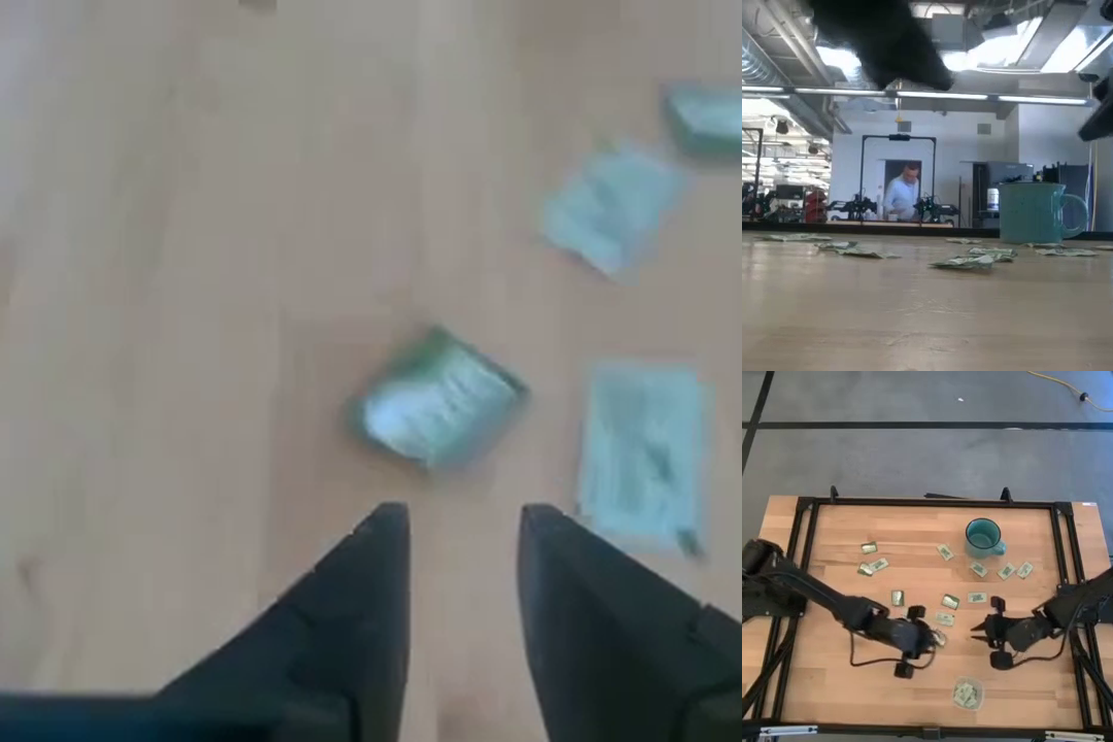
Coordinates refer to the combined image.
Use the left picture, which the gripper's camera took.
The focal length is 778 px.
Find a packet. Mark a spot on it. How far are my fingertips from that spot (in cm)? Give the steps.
Where the fingertips would meet: pixel (463, 562), depth ≈ 10.9 cm
Packet: pixel (439, 392), depth ≈ 23.6 cm
Ahead = object depth − fingertip depth = 23.6 − 10.9 = 12.7 cm
Right of the fingertips ≈ 0.5 cm
Down from the fingertips ≈ -3.0 cm
Distance = √(ahead² + right² + down²) = √(12.7² + 0.5² + (-3.0)²) = 13.1 cm
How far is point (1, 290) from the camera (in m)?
0.262
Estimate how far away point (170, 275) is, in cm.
26.5
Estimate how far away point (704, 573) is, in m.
0.210
